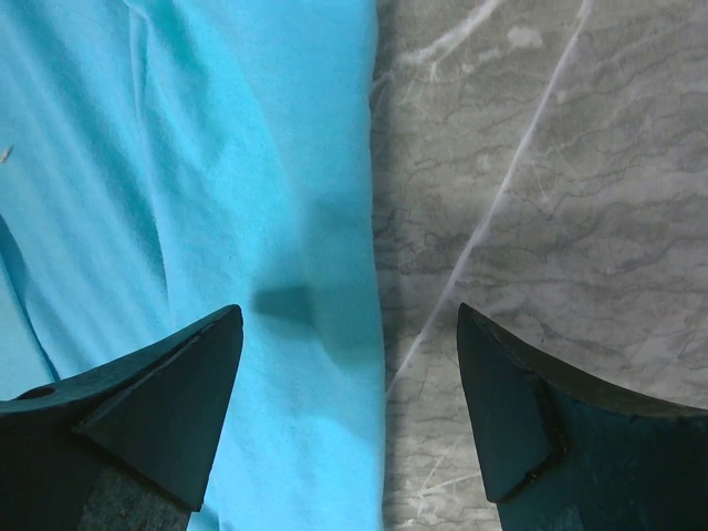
Q1. Kindly provide the distance between the spot at (257, 136) and the spot at (342, 262). (Unit: centimetres) No need to be exact.
A1. 5 centimetres

Q2. What's the depth to the spot at (257, 136)? (Unit: centimetres) No need to be exact.
A2. 13 centimetres

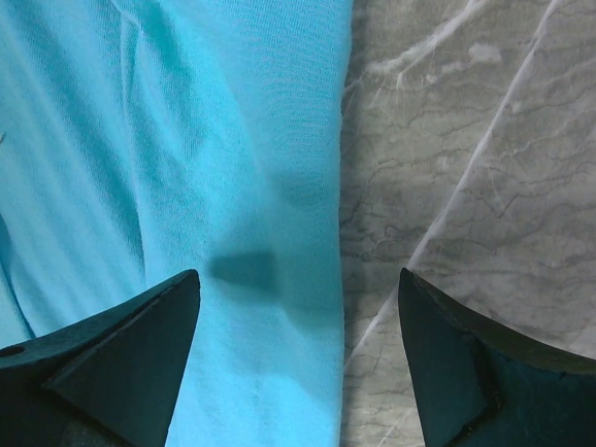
Q3. Kindly provide the distance between the spot at (330, 351) and the spot at (63, 202). (Unit: centimetres) No need to be exact.
A3. 12 centimetres

Q4. What's the depth to the spot at (545, 57)? (Unit: centimetres) No need to be exact.
A4. 11 centimetres

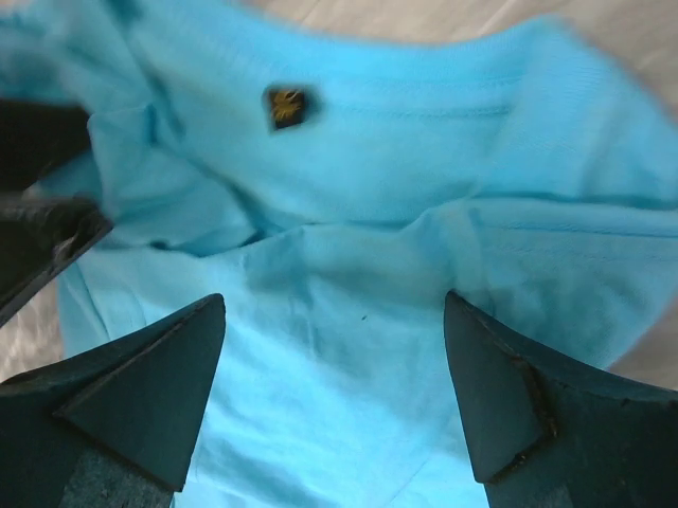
Q5. Kindly provide the distance between the spot at (23, 345) and the spot at (619, 188). (Unit: centimetres) No need to be exact.
A5. 36 centimetres

Q6. What's the depth to the spot at (362, 188)? (Unit: centimetres) No need to be exact.
A6. 15 centimetres

